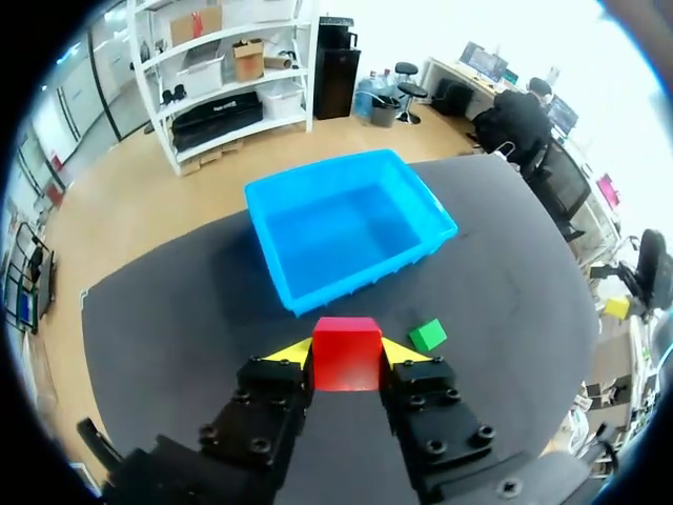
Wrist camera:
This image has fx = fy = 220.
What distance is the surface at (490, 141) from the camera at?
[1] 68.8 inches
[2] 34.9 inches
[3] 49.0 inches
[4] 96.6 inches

[3] 49.0 inches

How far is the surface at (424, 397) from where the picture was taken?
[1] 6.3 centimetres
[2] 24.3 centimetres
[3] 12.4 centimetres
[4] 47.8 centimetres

[1] 6.3 centimetres

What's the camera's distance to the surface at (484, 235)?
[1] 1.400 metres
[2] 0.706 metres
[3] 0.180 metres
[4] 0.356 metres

[4] 0.356 metres

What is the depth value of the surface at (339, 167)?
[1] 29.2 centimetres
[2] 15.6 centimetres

[1] 29.2 centimetres

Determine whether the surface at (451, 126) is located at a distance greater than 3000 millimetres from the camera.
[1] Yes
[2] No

[2] No

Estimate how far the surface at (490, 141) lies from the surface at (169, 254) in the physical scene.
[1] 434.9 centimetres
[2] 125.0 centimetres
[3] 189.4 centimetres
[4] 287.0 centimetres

[3] 189.4 centimetres

